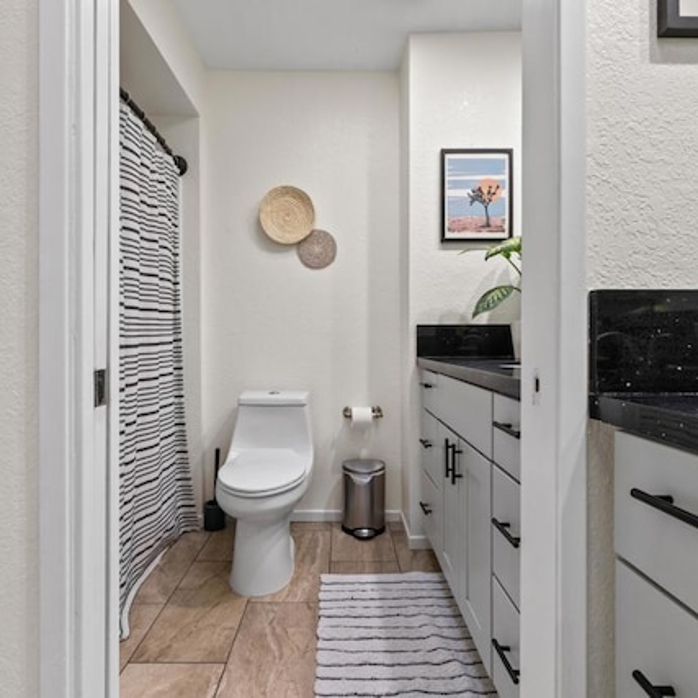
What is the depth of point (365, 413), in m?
2.89
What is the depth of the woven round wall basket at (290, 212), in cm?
289.1
